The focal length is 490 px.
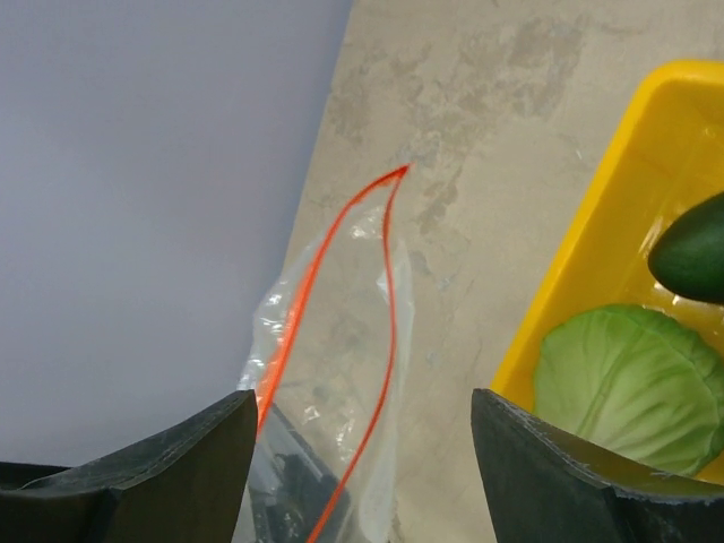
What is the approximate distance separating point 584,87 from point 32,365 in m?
0.68

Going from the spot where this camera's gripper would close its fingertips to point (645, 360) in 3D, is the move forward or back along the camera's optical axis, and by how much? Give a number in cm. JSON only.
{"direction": "forward", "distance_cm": 8.4}

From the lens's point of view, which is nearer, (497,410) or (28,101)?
(497,410)

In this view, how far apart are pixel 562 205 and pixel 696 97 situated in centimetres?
11.9

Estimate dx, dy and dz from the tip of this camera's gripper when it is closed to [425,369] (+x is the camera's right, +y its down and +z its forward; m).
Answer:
(0.060, 0.054, 0.311)

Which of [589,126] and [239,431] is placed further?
[589,126]

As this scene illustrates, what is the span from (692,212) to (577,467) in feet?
0.73

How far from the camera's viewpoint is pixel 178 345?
2.306ft

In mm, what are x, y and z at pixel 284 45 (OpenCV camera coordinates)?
(-105, -305, 666)

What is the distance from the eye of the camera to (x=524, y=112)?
0.41m

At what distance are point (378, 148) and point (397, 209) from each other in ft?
0.30

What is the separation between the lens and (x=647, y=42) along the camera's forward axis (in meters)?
0.33

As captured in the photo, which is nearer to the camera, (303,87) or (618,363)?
(618,363)

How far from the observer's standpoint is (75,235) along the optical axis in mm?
601

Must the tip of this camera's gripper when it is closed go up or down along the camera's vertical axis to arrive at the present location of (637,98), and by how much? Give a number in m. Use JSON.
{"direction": "up", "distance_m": 0.133}

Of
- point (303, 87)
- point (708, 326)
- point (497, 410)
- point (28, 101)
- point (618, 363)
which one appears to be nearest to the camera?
point (497, 410)

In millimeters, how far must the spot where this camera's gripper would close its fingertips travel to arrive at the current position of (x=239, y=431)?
37

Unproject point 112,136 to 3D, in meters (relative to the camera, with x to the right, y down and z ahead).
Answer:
(-0.302, -0.163, 0.594)

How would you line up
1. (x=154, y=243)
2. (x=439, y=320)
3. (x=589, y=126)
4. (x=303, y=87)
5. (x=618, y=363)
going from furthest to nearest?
(x=303, y=87) > (x=154, y=243) > (x=439, y=320) > (x=589, y=126) > (x=618, y=363)

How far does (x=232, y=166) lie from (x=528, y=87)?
0.41 metres

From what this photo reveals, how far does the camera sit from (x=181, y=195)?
652 millimetres

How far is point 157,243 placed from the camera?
652 mm

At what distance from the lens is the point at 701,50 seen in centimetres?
30.3

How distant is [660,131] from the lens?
27.5 centimetres

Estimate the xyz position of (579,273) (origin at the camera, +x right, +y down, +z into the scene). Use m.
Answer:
(0.132, 0.001, 0.295)

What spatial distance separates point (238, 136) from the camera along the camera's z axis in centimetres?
66.7

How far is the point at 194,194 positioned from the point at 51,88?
0.19 meters
